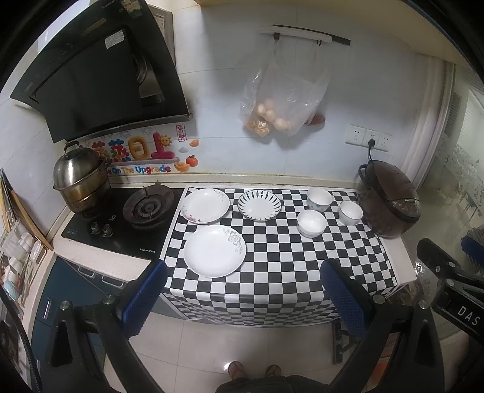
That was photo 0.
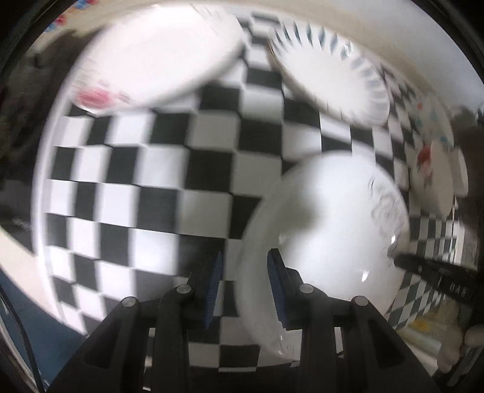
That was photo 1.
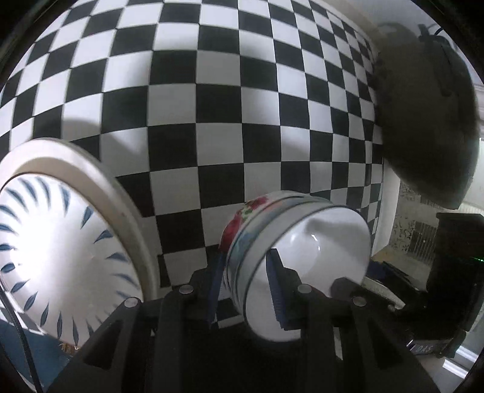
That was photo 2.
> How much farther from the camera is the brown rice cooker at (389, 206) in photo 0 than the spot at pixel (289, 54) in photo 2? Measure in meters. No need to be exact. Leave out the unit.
0.35
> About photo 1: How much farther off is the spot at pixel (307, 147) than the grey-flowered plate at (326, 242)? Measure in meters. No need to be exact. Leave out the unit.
0.03
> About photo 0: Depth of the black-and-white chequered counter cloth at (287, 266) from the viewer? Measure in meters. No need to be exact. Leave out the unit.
0.57
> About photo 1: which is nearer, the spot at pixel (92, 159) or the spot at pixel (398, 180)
spot at pixel (92, 159)
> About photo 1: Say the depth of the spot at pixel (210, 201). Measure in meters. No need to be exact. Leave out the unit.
0.17
